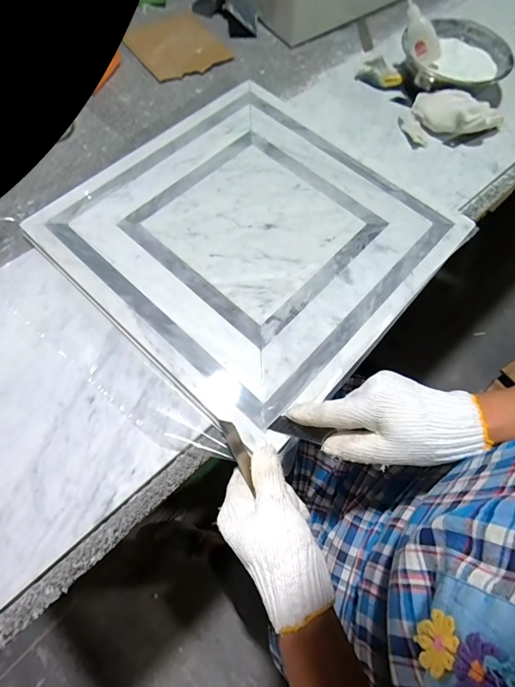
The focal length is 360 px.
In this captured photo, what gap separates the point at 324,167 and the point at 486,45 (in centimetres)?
40.3

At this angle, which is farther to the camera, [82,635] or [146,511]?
[82,635]

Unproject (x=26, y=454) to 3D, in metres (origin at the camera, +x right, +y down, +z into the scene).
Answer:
(-0.220, 0.105, 0.343)

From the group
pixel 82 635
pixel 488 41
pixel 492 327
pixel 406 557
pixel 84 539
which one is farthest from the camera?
pixel 492 327

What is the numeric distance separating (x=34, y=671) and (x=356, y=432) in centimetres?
115.8

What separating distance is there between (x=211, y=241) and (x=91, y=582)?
38.99 inches

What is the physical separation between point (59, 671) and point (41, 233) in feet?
3.655

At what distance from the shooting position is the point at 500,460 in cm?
22.4

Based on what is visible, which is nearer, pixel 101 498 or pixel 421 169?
pixel 101 498

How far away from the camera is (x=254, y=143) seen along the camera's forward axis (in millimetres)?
509

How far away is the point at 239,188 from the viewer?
0.468 metres

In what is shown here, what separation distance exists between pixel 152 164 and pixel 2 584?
479mm

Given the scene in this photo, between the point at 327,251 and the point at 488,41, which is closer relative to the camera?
the point at 327,251

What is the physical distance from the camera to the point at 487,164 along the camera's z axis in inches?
21.27

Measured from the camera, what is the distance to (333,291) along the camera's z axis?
0.411 m

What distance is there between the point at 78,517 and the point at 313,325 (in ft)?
0.957

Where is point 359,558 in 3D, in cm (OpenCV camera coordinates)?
(10.9, 23.0, 38.6)

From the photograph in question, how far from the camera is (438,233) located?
17.87 inches

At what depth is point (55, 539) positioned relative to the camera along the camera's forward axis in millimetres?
315

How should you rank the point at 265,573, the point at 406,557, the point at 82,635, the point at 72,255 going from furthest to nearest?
the point at 82,635
the point at 72,255
the point at 265,573
the point at 406,557

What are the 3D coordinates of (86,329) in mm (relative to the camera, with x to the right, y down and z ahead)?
(-187, -15, 393)

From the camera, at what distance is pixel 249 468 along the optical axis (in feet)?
1.063

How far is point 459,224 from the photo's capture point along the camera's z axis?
46.4cm
